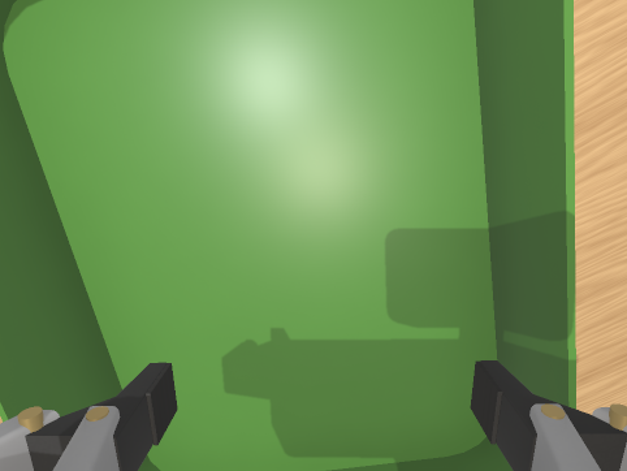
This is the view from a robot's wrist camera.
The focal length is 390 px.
Depth of the surface at (x=44, y=120) from the viewer, in centimeters? Reply in plain English.
Somewhere near 20.8 centimetres.
From where this photo was taken, how far away is the surface at (x=350, y=406), in centimeters? Reply in plain English.
Roughly 23.5 centimetres.
Camera-to-bin @ (x=237, y=164) range, in centimeters? Reply in plain English.
20.8 centimetres or so.
